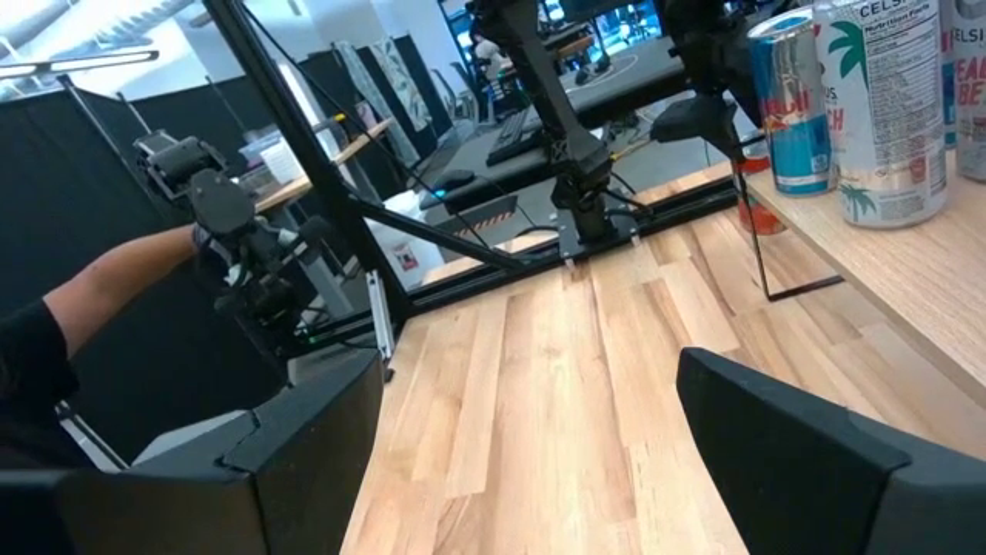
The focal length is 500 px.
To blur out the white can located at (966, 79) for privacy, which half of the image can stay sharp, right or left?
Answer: Left
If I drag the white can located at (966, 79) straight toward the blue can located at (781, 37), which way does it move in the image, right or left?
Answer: Left
